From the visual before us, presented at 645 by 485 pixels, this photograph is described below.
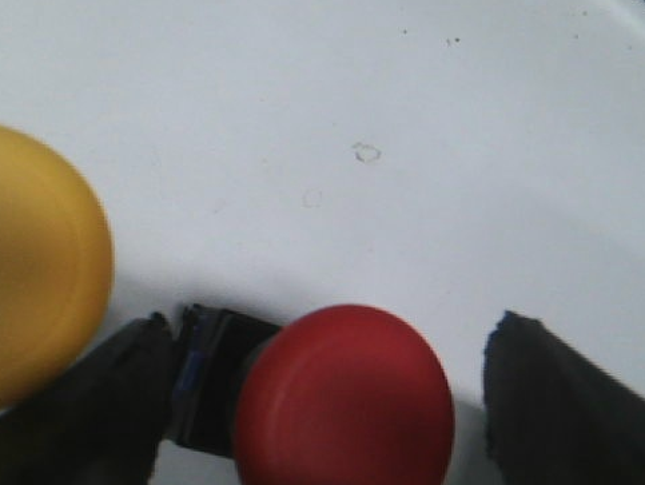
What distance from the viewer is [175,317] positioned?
17.2 cm

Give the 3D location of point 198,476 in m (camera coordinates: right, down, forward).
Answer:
(-0.031, 0.059, 0.171)

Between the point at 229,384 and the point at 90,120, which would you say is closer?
the point at 229,384

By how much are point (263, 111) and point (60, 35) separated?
0.056 metres

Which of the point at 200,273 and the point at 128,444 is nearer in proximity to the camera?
the point at 128,444

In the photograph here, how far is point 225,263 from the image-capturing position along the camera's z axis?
179 mm

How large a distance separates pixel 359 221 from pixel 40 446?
0.131 meters

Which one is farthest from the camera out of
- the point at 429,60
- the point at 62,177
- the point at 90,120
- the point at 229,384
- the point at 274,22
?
the point at 429,60

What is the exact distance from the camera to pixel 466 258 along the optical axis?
0.694 ft

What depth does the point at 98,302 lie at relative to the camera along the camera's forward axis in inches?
3.74

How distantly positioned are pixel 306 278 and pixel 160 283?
4.1cm

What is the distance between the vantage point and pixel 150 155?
17.3 cm

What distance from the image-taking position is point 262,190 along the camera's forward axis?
18.5 centimetres

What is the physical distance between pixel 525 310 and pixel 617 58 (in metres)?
0.109

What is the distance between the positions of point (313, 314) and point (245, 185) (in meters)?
0.080

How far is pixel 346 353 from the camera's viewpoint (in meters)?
0.109

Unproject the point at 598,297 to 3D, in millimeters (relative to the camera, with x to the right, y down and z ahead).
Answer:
(98, 19, 233)

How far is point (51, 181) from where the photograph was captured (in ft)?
0.304

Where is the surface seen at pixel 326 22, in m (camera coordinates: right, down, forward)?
(0.001, -0.068, 0.199)

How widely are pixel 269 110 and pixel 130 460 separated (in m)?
0.112

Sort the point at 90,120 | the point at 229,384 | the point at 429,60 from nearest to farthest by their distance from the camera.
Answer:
the point at 229,384 → the point at 90,120 → the point at 429,60

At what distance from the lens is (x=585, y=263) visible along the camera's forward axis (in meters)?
0.232
